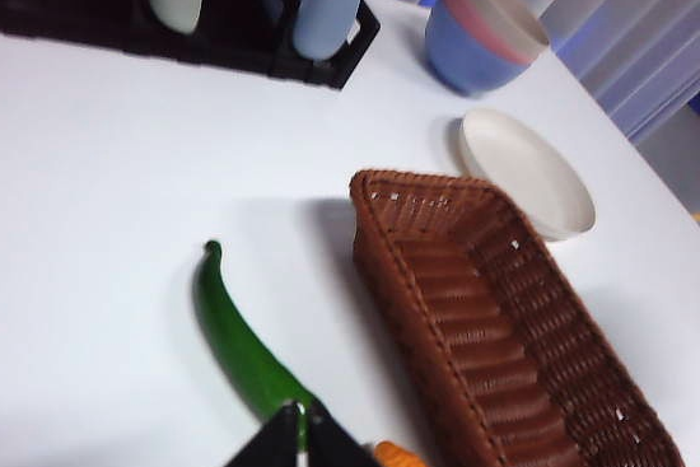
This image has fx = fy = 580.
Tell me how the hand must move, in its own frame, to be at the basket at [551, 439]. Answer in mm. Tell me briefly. 190 mm right, 180 mm down and 263 mm forward in the gripper frame.
